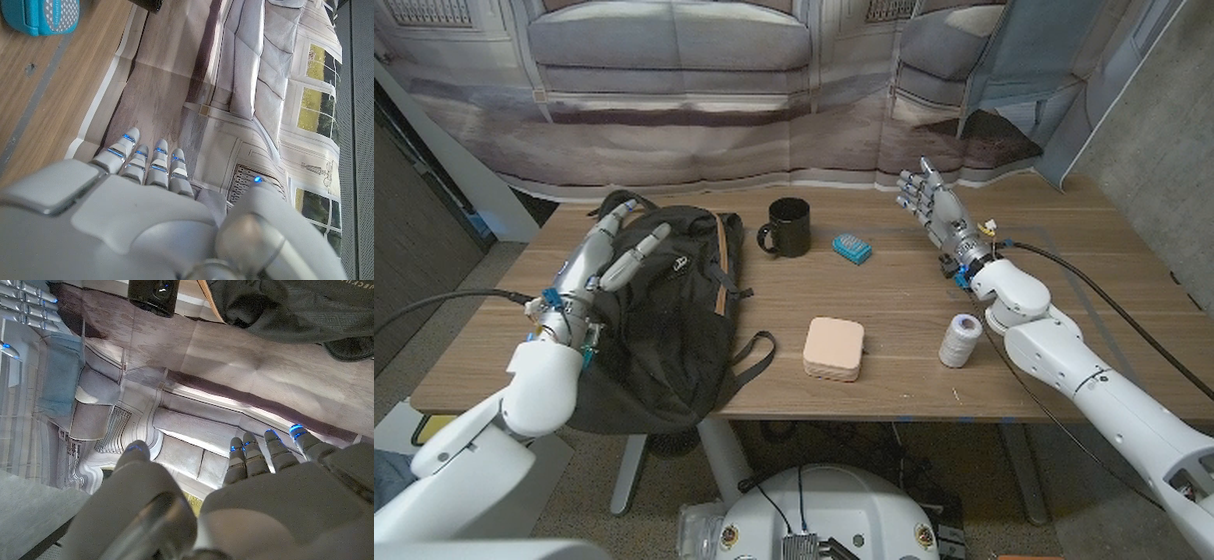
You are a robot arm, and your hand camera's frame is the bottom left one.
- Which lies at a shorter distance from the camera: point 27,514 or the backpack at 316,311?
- The backpack at 316,311.
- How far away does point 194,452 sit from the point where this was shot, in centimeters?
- Around 67.6 cm.
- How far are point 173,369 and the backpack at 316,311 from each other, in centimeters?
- Around 43.7 cm.
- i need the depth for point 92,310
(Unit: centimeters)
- Around 71.0 cm.
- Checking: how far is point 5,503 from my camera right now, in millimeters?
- Around 1113 mm.
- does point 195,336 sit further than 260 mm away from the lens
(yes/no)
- Yes.
